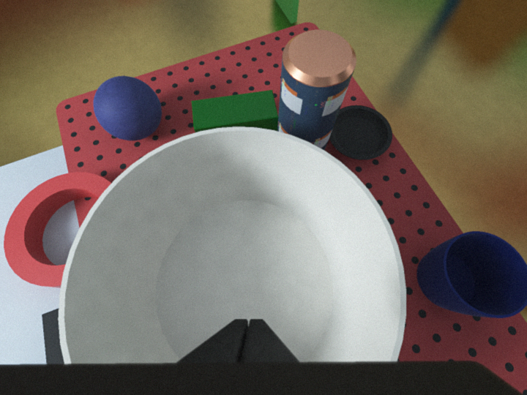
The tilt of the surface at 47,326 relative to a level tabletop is 0°.
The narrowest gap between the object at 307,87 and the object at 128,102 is 5 inches.
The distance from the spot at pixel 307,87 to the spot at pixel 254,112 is 4 inches.
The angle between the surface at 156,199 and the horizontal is 79°.
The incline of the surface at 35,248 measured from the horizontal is 90°.
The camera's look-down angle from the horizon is 69°.
